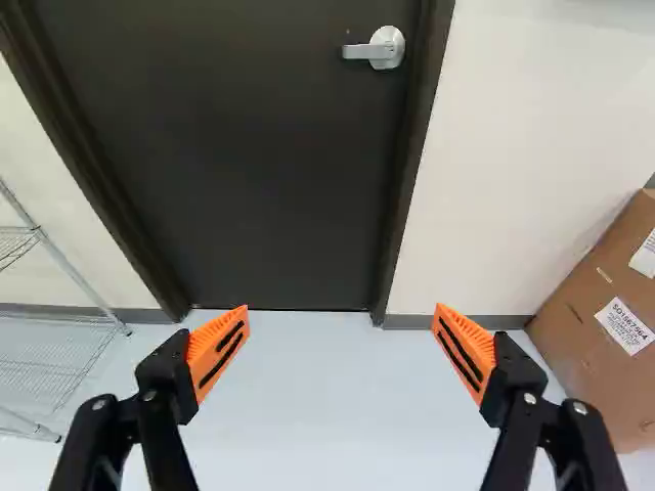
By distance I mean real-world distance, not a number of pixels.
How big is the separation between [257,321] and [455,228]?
914mm

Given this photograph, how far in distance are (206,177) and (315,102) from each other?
42.4 cm

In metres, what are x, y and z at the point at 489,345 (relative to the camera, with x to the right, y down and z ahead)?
(0.084, 0.049, 0.133)

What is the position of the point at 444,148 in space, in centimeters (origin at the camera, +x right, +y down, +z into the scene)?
(29.2, -29.0, 65.3)

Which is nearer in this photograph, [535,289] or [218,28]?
[218,28]

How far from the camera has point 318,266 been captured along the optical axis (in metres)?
1.022

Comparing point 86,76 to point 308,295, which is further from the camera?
point 308,295

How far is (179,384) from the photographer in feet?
0.360

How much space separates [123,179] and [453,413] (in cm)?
137.4

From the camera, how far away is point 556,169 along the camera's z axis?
0.678 meters

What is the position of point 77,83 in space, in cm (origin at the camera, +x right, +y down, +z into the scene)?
(-69.8, -46.6, 61.9)

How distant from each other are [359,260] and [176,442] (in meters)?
0.923

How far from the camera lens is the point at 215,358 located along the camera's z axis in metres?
0.139

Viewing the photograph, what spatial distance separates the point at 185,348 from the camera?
4.77 inches

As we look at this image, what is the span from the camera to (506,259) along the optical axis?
2.913 feet

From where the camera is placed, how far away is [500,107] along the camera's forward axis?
588mm

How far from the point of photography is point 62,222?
842 mm

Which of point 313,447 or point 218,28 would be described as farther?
point 313,447

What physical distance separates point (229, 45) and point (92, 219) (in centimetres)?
75.6

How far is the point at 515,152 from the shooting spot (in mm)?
654

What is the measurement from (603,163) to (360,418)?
1.066 metres
